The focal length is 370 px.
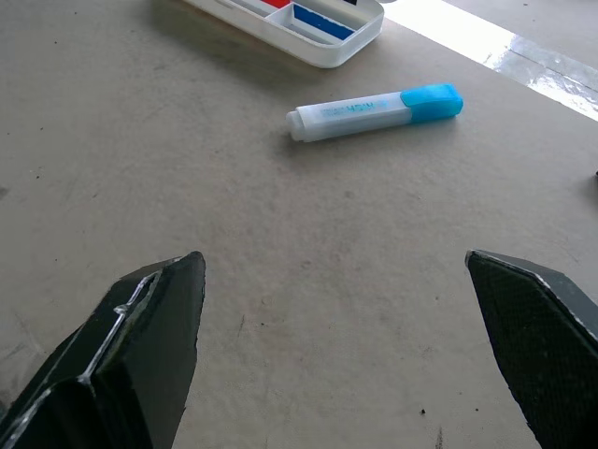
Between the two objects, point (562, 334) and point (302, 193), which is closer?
point (562, 334)

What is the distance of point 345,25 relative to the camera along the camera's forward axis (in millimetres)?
284

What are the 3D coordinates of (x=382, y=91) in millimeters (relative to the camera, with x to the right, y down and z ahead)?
(59, -90, 246)

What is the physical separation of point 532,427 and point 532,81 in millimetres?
259

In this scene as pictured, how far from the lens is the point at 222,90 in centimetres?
24.4

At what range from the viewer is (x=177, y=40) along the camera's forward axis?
27.0cm

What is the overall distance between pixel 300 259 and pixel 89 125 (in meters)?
0.162

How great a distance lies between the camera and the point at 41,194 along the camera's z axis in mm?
202

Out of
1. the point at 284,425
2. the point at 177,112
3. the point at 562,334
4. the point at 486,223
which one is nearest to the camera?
the point at 562,334

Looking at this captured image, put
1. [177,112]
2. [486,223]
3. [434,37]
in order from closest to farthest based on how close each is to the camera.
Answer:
[486,223], [177,112], [434,37]

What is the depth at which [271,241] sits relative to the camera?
188mm

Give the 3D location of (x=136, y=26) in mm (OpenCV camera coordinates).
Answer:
(-122, -153, 279)

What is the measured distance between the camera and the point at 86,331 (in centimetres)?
6.1

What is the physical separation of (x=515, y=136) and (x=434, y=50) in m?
0.094

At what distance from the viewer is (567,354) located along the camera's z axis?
63mm

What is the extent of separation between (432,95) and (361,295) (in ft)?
0.472

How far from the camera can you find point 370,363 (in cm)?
15.7

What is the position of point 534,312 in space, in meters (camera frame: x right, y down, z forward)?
(0.047, 0.017, 0.071)

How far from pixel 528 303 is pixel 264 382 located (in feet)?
0.364

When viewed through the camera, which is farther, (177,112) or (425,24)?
(425,24)

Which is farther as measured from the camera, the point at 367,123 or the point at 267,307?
the point at 367,123

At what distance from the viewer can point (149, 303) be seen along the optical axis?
68mm

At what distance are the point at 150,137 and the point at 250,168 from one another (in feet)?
0.222
